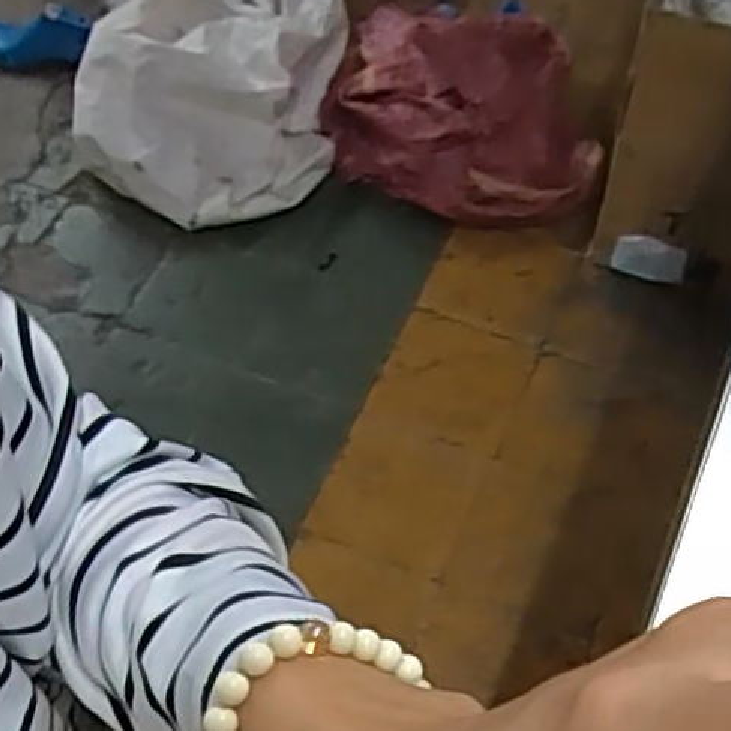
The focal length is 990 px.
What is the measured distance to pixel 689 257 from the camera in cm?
147.8

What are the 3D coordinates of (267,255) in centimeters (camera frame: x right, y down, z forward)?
(-15.6, -17.1, 162.3)

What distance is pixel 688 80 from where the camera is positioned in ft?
4.20

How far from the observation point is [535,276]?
159.6 cm

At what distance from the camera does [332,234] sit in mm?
1637

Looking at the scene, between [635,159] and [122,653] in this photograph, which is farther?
[635,159]

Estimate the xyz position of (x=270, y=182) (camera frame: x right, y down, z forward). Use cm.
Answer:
(-15.7, -29.7, 169.2)

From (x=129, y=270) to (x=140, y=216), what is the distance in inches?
3.59

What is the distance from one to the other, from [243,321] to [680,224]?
0.67 metres

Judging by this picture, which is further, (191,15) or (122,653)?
(191,15)

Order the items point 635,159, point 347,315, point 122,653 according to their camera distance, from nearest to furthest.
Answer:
point 122,653 < point 635,159 < point 347,315

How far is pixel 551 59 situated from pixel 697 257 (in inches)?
17.45

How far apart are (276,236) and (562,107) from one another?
51.8cm

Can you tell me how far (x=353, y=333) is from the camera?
1.55 m

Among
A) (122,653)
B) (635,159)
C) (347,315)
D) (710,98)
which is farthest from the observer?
(347,315)

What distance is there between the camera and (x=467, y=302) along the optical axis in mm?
1566

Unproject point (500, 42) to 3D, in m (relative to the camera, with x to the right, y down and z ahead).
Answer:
(0.219, -0.516, 1.692)

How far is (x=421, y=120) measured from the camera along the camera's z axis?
1650 millimetres

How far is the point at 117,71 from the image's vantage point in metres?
1.60

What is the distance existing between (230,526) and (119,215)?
4.802ft

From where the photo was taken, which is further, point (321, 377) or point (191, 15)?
point (191, 15)

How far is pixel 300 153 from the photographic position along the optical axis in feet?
5.65

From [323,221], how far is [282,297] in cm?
15.2
